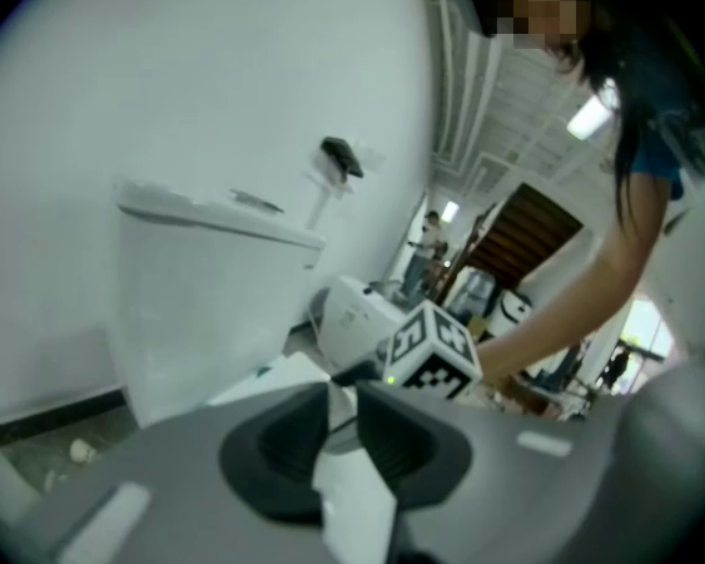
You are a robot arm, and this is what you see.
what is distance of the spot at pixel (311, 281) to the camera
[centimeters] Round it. ~117 cm
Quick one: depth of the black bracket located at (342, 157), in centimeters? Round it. ~75 cm
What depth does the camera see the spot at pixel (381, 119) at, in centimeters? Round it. ~91 cm
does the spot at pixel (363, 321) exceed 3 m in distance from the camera no
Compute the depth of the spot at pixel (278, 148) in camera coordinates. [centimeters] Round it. ~51 cm
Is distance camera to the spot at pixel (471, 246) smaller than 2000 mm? no
